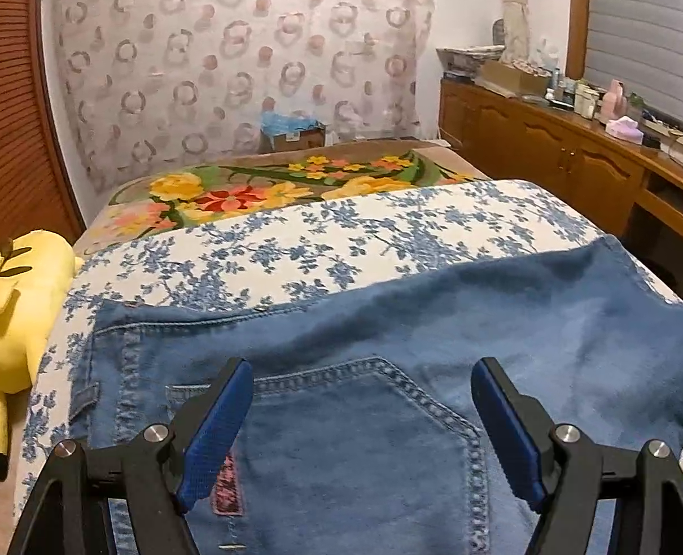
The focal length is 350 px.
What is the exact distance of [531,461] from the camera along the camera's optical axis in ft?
0.198

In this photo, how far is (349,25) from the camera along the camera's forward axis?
1.653 meters

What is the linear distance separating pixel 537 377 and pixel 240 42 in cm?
207.6

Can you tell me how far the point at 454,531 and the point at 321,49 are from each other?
2168 millimetres

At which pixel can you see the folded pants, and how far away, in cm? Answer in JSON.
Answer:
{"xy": [427, 326], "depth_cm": 22.2}

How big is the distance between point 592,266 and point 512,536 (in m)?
0.271

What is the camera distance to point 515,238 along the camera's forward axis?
1.215 feet

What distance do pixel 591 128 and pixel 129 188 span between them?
192.6cm

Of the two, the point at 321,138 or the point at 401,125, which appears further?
the point at 401,125

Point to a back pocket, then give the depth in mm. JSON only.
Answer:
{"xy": [365, 467], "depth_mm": 162}

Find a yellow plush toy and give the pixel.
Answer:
[9, 314]

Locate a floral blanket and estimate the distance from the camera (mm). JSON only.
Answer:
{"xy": [258, 184], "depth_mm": 1180}

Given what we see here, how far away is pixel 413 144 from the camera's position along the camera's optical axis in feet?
4.954

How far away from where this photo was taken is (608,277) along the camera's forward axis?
281 millimetres

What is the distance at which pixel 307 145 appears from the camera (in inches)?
71.44

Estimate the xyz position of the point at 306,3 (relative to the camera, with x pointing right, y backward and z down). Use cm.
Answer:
(-22.8, -152.4, -155.8)

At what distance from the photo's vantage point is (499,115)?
160.2 centimetres

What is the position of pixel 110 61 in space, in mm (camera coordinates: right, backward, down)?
(-1333, -1358, -1211)

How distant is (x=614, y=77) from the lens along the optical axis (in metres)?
1.142

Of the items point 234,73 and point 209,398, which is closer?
point 209,398

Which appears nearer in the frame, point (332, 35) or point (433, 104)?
point (332, 35)

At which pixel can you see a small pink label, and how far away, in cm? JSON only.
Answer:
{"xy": [228, 489], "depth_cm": 14.8}
